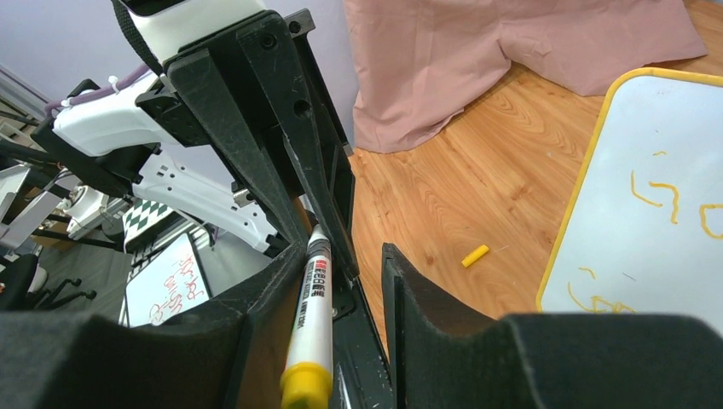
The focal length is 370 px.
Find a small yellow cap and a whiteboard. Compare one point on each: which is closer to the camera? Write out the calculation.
Small yellow cap: at (482, 249), depth ≈ 51.5 cm
Whiteboard: at (166, 290), depth ≈ 83.1 cm
Compare the depths: 51.5 < 83.1
Answer: small yellow cap
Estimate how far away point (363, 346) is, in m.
0.526
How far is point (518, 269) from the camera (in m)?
0.485
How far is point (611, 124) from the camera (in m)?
0.305
